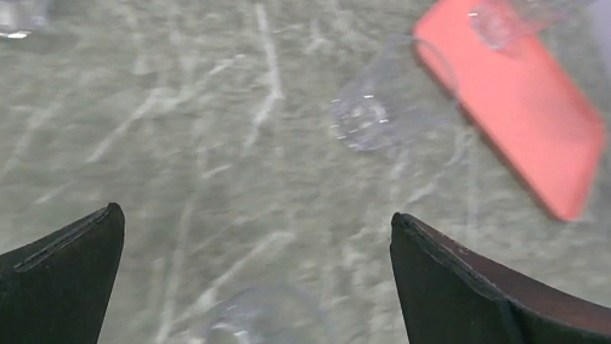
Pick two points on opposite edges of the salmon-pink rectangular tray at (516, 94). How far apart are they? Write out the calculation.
Real size ≈ 30.8 cm
Edges: (439, 0), (591, 183)
Apparent size = √((591 - 439)² + (183 - 0)²) = 238 px
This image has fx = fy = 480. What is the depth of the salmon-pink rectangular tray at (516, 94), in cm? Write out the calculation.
Depth = focal length × real size / apparent size = 480 × 30.8 / 238 = 62.1 cm
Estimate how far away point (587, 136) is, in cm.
66.2
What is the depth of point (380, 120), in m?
0.486
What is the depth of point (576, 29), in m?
0.760
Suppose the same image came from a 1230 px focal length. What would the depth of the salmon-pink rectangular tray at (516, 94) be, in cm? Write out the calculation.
Depth = focal length × real size / apparent size = 1230 × 30.8 / 238 = 159.2 cm
